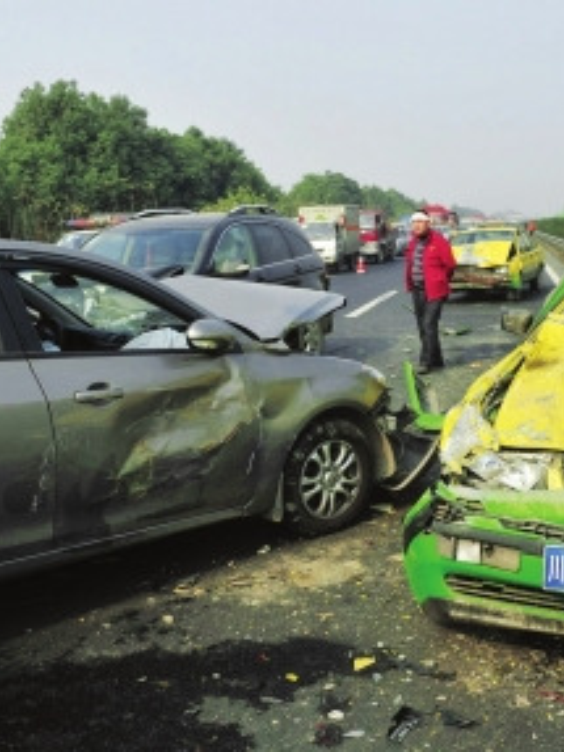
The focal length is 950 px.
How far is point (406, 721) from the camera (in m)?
3.138
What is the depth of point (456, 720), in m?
3.131
